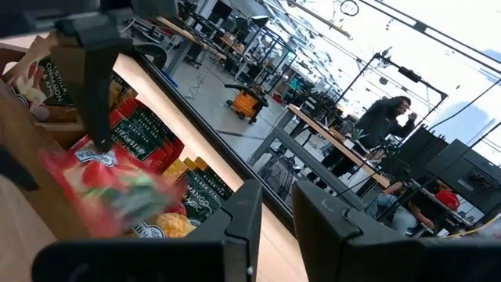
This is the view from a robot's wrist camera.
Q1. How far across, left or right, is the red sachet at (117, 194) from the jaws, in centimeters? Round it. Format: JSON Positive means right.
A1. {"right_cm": -10}

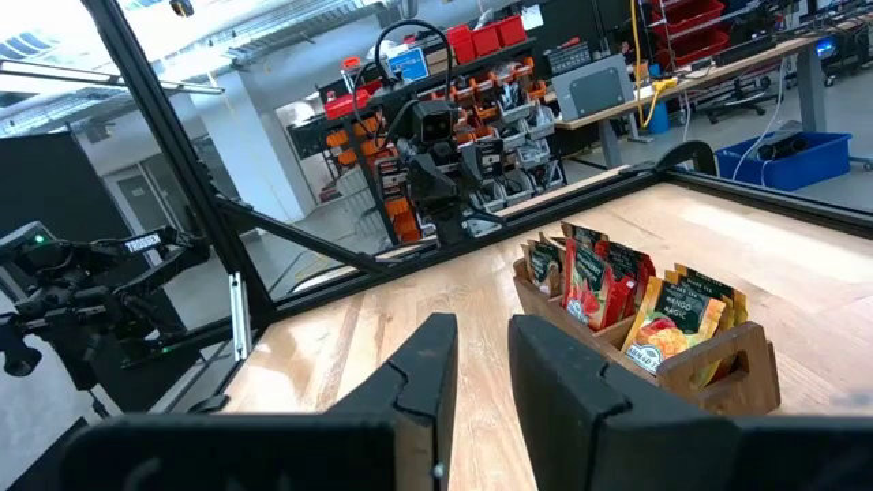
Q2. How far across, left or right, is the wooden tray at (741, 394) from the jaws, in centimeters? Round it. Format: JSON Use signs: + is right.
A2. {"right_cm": 17}

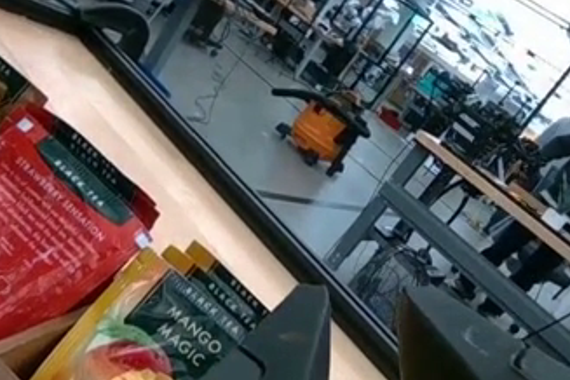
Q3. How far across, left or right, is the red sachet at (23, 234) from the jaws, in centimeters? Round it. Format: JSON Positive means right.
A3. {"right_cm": -11}

